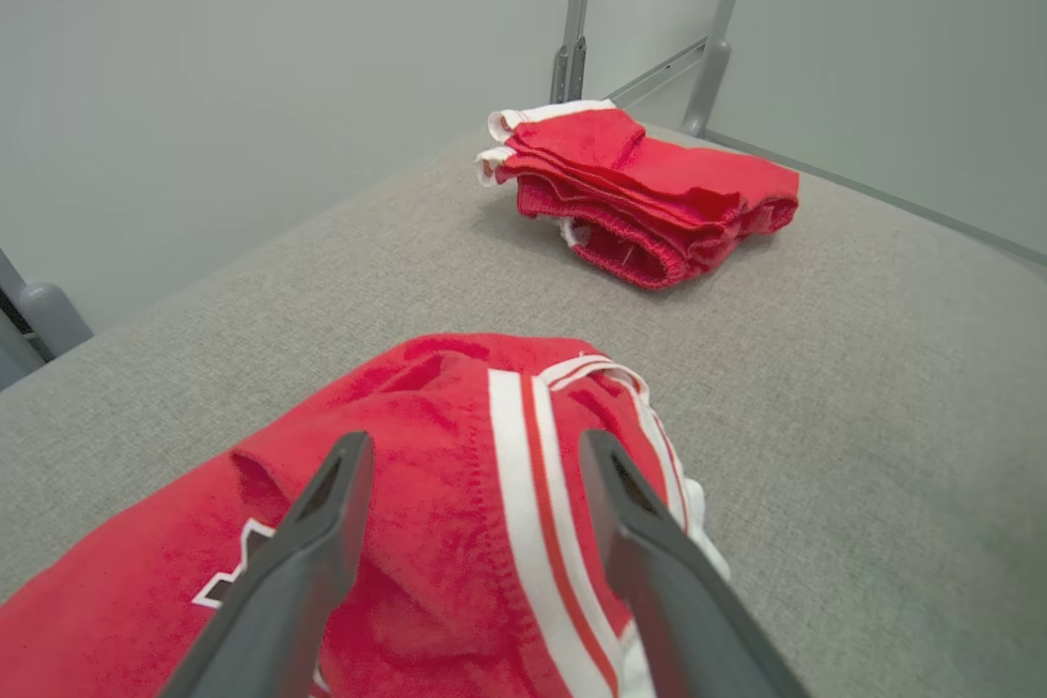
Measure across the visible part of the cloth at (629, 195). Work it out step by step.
Actual span ~ 14.8 cm
Edge pixels: (498, 147), (743, 238)
Span in the image = sqrt((743 - 498)**2 + (238 - 147)**2) = 261 px
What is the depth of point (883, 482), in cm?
22.3
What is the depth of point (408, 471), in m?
0.12
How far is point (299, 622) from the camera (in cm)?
6.7
